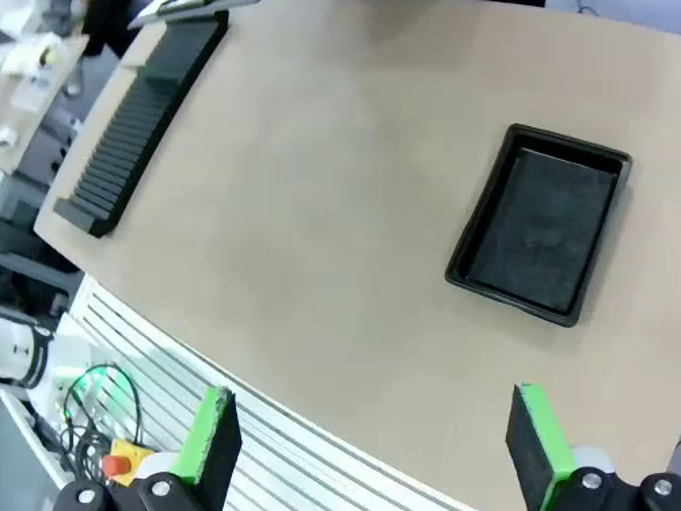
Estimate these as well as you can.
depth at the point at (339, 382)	53 centimetres
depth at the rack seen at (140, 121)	83 centimetres
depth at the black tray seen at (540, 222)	47 centimetres
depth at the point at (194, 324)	65 centimetres
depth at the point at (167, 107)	81 centimetres
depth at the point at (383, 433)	49 centimetres
